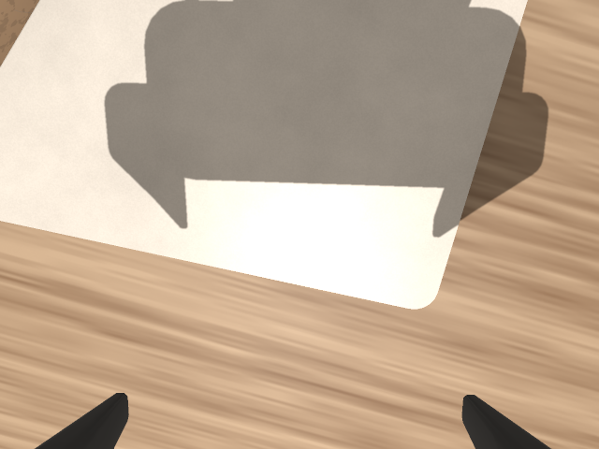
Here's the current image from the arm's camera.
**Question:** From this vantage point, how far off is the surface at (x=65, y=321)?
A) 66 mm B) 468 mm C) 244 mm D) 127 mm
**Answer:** C

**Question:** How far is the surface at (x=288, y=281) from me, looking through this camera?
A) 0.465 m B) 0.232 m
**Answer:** B

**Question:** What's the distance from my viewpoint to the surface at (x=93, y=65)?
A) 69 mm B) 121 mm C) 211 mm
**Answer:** C

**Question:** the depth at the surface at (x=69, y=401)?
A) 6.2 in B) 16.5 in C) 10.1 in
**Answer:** C

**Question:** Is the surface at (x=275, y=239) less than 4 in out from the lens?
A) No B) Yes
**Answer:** A

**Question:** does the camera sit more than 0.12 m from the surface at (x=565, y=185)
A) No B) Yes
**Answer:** B

